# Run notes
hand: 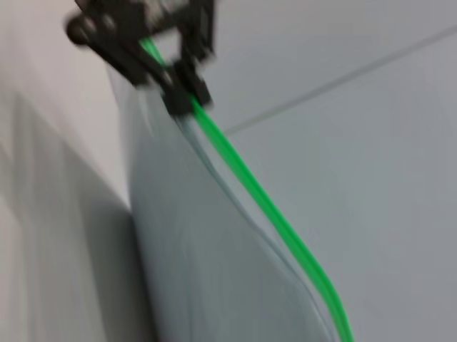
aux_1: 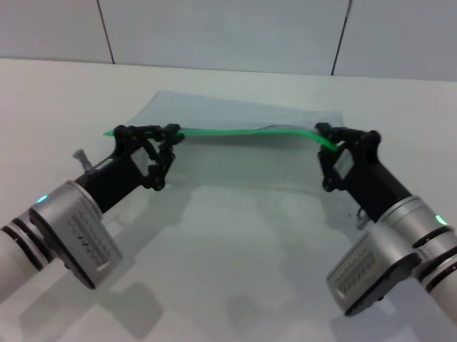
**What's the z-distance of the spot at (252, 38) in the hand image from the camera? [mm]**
550 millimeters.

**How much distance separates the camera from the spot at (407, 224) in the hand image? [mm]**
418 millimeters.

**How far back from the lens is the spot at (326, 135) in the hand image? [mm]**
478 millimeters.

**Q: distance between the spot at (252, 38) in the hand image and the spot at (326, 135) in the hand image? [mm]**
168 millimeters.

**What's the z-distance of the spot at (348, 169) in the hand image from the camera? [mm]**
457 millimeters.

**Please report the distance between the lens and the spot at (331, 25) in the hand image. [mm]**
528 millimeters.

